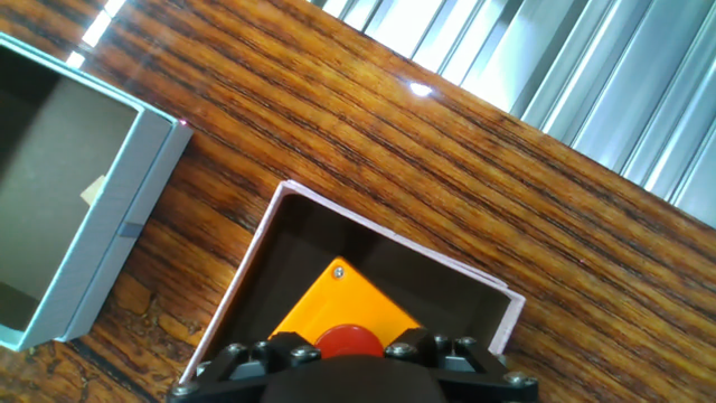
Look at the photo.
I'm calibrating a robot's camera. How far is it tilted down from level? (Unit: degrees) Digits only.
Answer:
86
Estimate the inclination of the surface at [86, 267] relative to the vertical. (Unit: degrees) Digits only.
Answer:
0
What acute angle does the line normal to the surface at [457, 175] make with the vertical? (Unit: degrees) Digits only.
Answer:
0
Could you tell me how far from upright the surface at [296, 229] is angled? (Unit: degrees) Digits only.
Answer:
86
